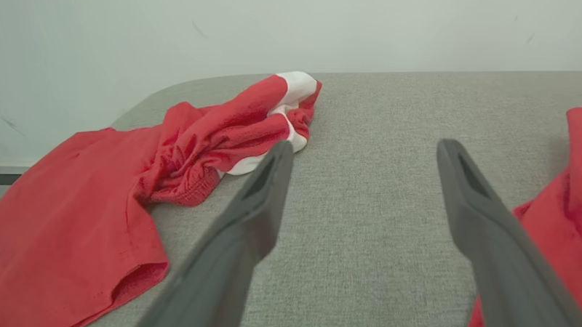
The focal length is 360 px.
### Distance from camera to the surface at (336, 204): does it exceed 400 mm?
No.

### Where along the depth axis is the surface at (324, 277), counting from the camera?
217 mm.

### Say the depth of the surface at (408, 208).
240 mm.

### Estimate depth: the surface at (253, 86).
310 mm.

